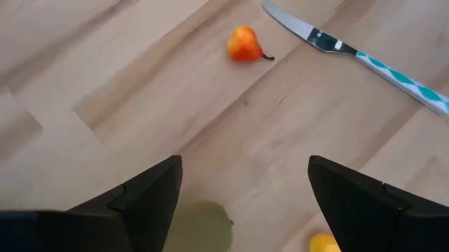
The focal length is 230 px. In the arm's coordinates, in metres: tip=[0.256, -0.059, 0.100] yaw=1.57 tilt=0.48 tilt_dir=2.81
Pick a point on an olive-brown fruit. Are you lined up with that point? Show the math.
Olive-brown fruit: pixel (200, 225)
Spot straight below the gripper: (217, 160)
Error right in the picture ~ -0.017 m
Error up in the picture ~ -0.062 m
Picture right, in the arm's axes = (cos(yaw), sin(yaw)) = (cos(1.57), sin(1.57)) = (0.001, 1.000)
Picture up, in the arm's axes = (-sin(yaw), cos(yaw)) = (-1.000, 0.001)
Move = error right * picture right + error up * picture up = -0.017 * (0.001, 1.000) + (-0.062) * (-1.000, 0.001) = (0.062, -0.017) m
Target = tip + move = (0.256, -0.059) + (0.062, -0.017) = (0.318, -0.076) m
Distance to move = sqrt(0.062**2 + (-0.017)**2) = 0.064 m
Lined up (within 0.02 m)? 0.064 >= 0.02, so no
